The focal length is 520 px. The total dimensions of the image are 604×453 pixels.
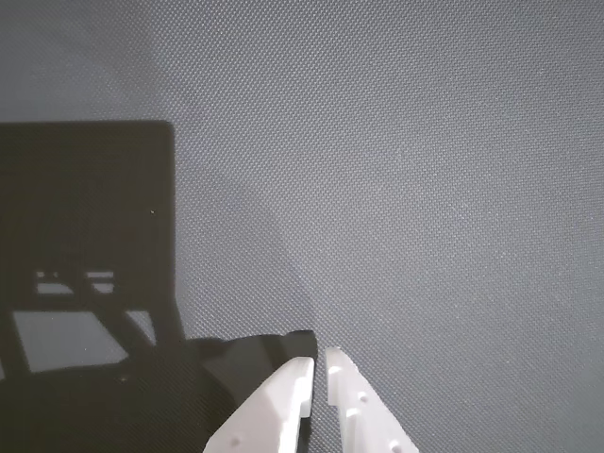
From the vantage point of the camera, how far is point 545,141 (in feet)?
0.463

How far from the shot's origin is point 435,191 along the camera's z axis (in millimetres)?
137

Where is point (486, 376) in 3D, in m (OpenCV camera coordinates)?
(0.043, 0.044, 0.140)

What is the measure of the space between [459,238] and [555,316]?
41mm

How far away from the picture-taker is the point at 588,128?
0.143 m

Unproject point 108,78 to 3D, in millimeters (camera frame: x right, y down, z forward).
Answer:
(-65, -41, 127)

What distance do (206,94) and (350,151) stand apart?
42mm

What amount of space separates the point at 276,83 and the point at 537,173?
7.8 centimetres

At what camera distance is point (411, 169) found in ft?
0.448

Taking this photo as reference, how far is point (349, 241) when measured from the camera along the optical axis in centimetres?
13.5

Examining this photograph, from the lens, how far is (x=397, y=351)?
0.137 metres

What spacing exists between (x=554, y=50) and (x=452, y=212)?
6.4 centimetres

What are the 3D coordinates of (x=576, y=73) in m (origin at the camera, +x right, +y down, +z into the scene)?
(0.075, -0.048, 0.142)

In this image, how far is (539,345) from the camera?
14.2 centimetres

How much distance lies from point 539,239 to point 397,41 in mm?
69

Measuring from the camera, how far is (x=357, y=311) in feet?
0.444

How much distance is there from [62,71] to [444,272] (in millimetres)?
125

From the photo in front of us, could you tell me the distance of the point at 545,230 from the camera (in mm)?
142
